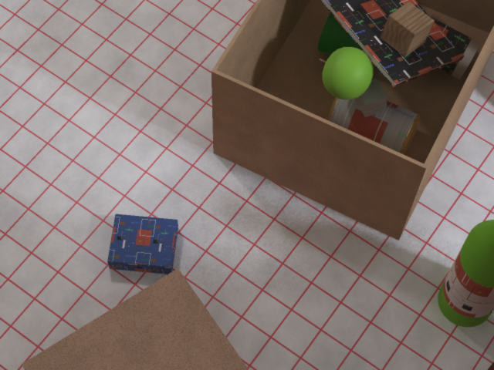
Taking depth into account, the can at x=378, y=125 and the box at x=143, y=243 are 38 centimetres apart.
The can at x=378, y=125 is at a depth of 145 centimetres.
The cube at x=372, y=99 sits 142 centimetres from the camera.
